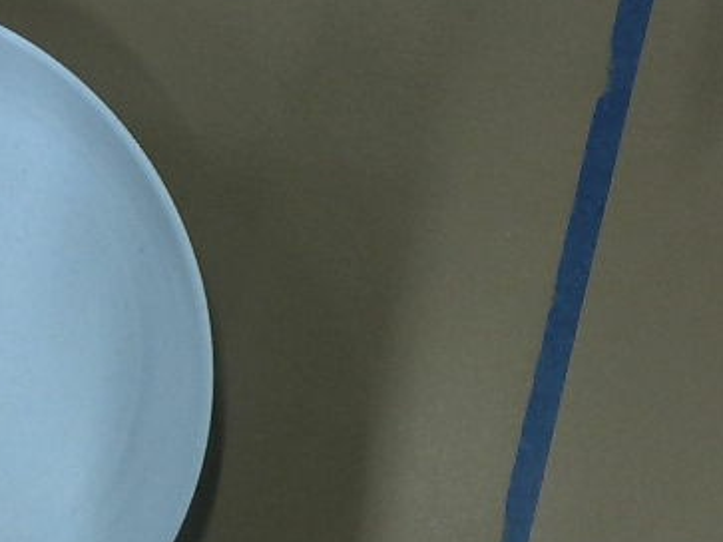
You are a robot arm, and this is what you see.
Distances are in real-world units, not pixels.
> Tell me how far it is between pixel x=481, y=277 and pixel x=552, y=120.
Straight line: 5.4 cm.
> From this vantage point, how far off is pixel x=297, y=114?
It's about 29.0 cm away.
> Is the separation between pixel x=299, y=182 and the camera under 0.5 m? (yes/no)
yes
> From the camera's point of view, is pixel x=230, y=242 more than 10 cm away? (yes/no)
yes
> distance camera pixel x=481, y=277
I'd say 29.0 cm.
